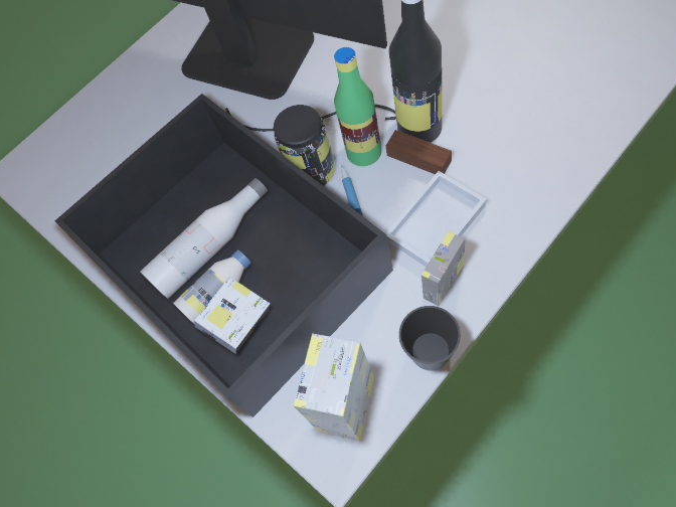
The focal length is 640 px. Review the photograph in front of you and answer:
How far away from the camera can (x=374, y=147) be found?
1.042m

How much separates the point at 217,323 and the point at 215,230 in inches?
6.19

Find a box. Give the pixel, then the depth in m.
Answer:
[231,315], 0.927 m

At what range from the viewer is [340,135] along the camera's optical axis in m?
1.111

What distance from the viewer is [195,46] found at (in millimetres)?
1238

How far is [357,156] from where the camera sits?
1.051m

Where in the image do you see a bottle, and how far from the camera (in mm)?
(200, 240), 993 mm

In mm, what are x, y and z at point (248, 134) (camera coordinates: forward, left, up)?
(989, 136, 182)

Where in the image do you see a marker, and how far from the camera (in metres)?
[350,191], 1.041 metres

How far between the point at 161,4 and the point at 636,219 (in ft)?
5.464

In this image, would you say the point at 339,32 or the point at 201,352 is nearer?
the point at 201,352

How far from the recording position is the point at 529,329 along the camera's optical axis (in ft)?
5.043

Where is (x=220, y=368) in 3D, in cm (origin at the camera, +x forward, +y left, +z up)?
(95.8, 17.3, -17.0)

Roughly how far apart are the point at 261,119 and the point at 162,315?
38.9 cm

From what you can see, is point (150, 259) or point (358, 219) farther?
point (150, 259)

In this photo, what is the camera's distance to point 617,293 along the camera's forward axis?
1.542 m

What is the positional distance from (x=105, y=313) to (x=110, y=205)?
785 mm

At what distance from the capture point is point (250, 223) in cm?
105.8

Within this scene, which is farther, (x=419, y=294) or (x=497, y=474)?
(x=497, y=474)

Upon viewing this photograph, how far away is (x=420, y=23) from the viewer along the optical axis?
86.8 cm
